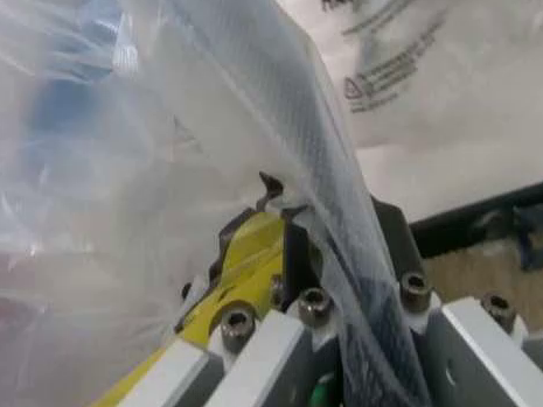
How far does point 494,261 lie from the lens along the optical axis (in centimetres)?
45.0

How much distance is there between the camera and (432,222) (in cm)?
49.8

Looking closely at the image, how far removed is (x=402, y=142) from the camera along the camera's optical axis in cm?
44.4

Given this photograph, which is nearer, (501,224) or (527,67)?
(527,67)

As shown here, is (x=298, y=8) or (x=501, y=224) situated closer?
(x=298, y=8)

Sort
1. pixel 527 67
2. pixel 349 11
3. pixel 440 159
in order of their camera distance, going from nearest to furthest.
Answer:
pixel 349 11, pixel 527 67, pixel 440 159

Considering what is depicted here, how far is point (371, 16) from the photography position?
0.32 m

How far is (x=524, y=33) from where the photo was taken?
1.140ft

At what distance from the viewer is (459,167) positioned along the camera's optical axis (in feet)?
1.49

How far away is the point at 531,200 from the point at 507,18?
187mm

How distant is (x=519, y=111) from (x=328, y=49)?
0.23 meters

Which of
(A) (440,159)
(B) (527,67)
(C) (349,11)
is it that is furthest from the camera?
(A) (440,159)

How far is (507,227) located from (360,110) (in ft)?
0.79

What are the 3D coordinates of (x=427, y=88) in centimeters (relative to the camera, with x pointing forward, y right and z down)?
(34.5, 14.7, -8.1)

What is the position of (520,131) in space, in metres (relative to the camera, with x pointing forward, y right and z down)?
(0.415, 0.286, -0.062)

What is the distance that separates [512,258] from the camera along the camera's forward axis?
1.448 feet

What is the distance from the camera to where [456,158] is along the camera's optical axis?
44.8 centimetres

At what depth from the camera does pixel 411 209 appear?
0.50 m

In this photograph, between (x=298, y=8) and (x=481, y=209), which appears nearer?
(x=298, y=8)

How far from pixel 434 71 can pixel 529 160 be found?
0.621 ft

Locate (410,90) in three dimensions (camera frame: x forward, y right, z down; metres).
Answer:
(0.342, 0.129, -0.079)

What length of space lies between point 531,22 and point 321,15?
201 mm

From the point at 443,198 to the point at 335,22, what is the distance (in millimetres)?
251
